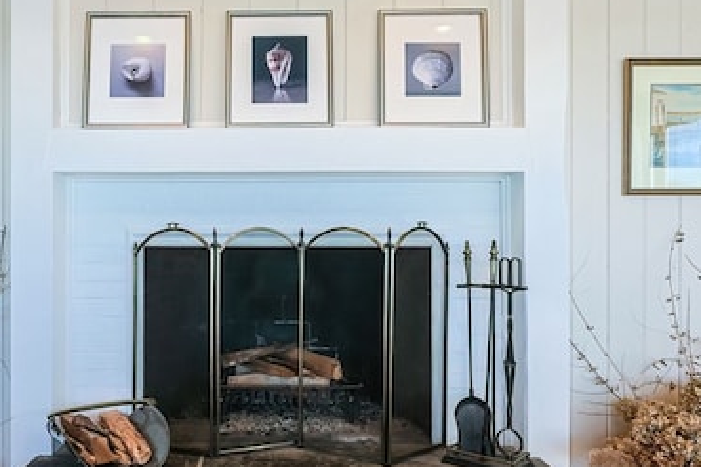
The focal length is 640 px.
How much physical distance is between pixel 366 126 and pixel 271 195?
42cm

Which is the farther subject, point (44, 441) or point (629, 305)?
point (629, 305)

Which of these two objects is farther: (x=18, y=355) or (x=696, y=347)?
(x=696, y=347)

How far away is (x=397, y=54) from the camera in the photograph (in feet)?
7.66

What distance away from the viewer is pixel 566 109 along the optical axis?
8.03 feet

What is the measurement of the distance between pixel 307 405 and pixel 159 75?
1328mm

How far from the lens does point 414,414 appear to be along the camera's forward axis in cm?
238

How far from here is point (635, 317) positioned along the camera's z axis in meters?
2.52

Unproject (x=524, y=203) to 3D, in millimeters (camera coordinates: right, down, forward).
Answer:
(588, -106, 2321)

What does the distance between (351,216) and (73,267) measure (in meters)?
1.05

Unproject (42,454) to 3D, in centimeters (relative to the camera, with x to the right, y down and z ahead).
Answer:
(-106, 77, 208)

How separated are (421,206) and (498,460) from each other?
0.89 meters

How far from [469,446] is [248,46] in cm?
159

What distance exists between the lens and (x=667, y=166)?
251cm

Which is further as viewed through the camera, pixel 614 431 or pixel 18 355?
pixel 614 431

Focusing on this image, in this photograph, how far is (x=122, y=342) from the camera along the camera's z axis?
89.1 inches

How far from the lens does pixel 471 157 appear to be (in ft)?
7.43

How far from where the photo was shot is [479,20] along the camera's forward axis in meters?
2.39

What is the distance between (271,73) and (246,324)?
3.02ft

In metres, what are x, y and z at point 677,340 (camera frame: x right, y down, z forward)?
(1.17, 0.39, 2.54)

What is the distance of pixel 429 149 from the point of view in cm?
224
